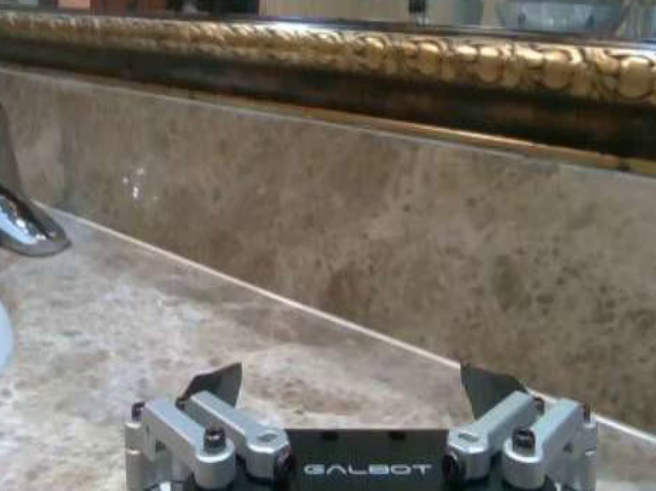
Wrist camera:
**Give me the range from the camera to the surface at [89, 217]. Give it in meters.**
0.536 m

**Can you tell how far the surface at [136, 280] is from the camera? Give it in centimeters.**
43.2 cm

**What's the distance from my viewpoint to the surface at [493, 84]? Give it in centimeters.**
28.9 cm

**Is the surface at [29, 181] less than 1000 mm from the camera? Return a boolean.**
True

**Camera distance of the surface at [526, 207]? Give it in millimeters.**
304 mm

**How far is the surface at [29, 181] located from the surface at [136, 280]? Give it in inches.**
10.5 in

